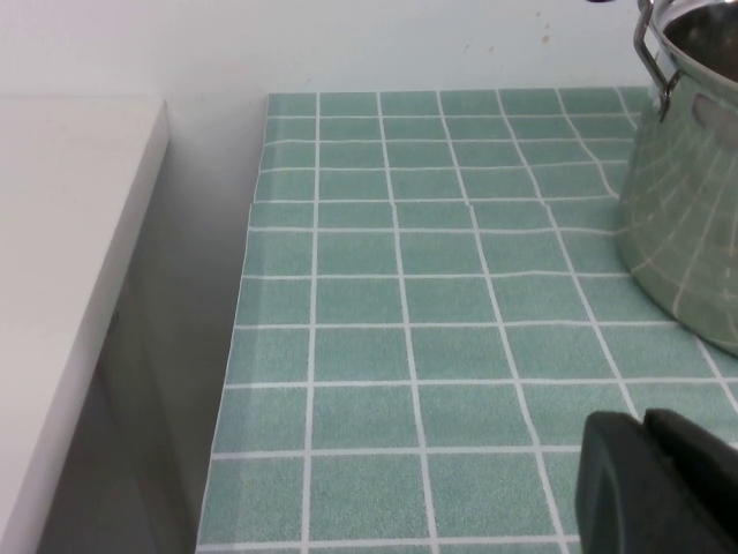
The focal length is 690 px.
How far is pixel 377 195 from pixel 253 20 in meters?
0.180

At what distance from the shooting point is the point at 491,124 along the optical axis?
0.539m

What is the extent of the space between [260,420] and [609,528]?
224mm

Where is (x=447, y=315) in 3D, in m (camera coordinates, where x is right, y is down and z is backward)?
(0.043, 0.015, -0.362)

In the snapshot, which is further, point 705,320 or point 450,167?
point 450,167

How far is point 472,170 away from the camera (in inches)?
19.02

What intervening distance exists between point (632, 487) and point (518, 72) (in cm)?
53.7

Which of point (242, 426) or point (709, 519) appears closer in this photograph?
point (709, 519)

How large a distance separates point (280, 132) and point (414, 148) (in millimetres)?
100

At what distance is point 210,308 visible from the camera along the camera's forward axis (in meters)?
0.686

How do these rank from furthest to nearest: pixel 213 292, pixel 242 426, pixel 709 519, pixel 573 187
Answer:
pixel 213 292 → pixel 573 187 → pixel 242 426 → pixel 709 519

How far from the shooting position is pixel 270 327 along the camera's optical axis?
34.8 centimetres

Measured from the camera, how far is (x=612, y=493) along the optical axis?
90 millimetres

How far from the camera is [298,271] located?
38.5 cm

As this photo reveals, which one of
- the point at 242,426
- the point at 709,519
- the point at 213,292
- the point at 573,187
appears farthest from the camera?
the point at 213,292

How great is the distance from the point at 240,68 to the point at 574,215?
28.0 cm

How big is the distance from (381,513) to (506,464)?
0.058 meters

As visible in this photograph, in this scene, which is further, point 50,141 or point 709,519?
point 50,141

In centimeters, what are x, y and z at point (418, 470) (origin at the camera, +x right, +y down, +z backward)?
(2.2, 7.6, -28.7)

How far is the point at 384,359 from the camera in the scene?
1.100ft

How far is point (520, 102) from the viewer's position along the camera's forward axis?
56.8 cm

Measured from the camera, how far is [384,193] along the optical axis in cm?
45.7

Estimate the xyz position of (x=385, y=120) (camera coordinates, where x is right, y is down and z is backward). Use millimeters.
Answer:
(16, -128, -539)
